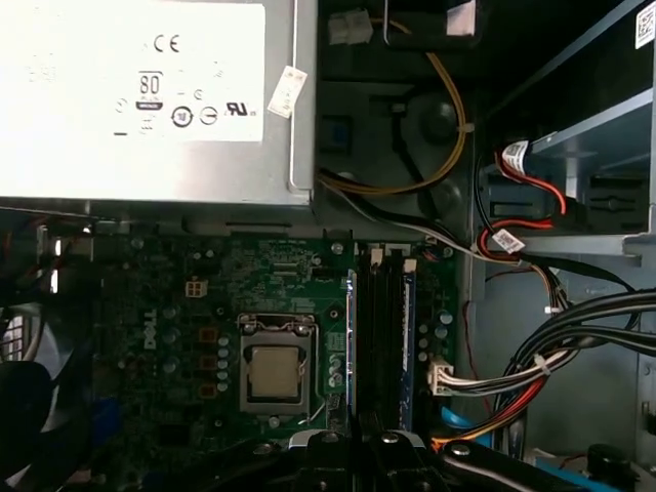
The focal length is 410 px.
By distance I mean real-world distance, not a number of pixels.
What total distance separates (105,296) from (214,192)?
0.187 metres

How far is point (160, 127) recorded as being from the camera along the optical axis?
0.125m

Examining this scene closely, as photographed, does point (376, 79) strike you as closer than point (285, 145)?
No

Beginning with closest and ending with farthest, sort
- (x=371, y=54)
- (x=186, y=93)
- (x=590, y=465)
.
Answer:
(x=186, y=93), (x=371, y=54), (x=590, y=465)

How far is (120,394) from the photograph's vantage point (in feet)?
0.877

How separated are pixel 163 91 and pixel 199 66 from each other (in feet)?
0.045

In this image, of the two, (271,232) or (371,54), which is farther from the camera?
(271,232)

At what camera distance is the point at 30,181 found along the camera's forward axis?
4.91 inches

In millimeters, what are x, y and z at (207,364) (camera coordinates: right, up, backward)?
(-77, -73, -261)

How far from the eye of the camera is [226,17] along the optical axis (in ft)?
0.408

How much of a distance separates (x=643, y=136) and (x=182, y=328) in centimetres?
26.6

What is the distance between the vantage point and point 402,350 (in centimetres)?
25.5

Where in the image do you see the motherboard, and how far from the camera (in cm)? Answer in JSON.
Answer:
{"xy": [278, 306], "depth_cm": 26.8}

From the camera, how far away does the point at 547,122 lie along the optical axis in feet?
0.641

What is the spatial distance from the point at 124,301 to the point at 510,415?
0.803 ft

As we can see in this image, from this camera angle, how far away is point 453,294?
27.0 centimetres

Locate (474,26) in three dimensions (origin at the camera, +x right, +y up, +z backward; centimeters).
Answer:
(4.7, 7.1, -12.7)

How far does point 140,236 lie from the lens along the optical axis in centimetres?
26.7
